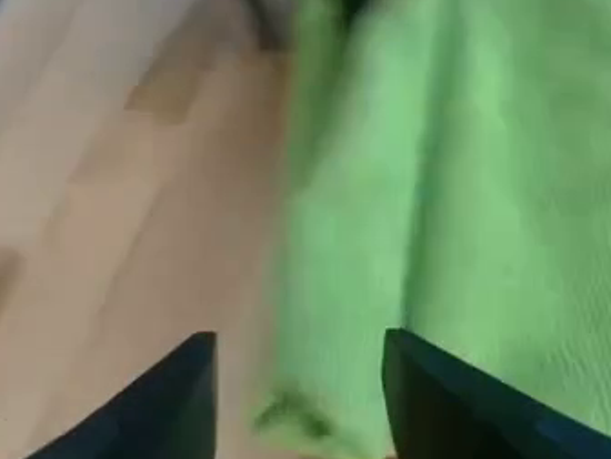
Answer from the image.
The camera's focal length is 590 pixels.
Operator: From this vantage point, how far off is pixel (31, 295) in centimeters?
Robot: Around 21.3 cm
Operator: Is pixel (122, 208) more remote from the camera than pixel (193, 363)?
Robot: Yes
Operator: How far back from the lens is pixel (270, 42) in centimeters?
Robot: Around 24.2 cm
Operator: From the camera, how far is pixel (66, 403) in centimeters?
Robot: Around 19.0 cm
Operator: how far is pixel (66, 403) from pixel (504, 434) in real life
Report lengths in centimeters.
Robot: Around 16.4 cm
Operator: How far into the scene is pixel (504, 434), counting from the camera in centimeters?
Robot: Around 6.8 cm
Operator: How far off is pixel (439, 325) from whoever took this picture in centimeters?
Robot: Around 17.4 cm
